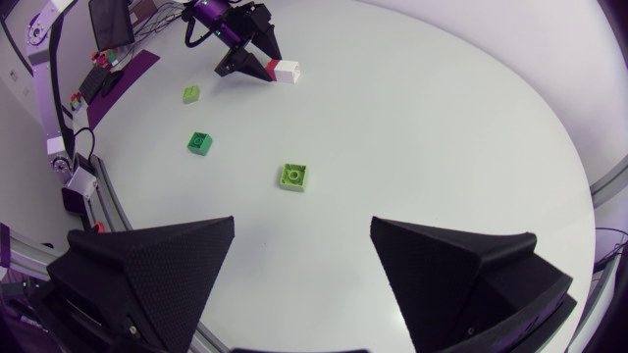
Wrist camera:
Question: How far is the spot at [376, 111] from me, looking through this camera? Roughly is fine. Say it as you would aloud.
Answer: Thirty-five centimetres

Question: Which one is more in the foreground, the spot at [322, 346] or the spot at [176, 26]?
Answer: The spot at [322, 346]

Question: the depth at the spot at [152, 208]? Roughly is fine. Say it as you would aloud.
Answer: Thirty-two centimetres

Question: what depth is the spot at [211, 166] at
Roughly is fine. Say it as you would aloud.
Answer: Thirty-four centimetres

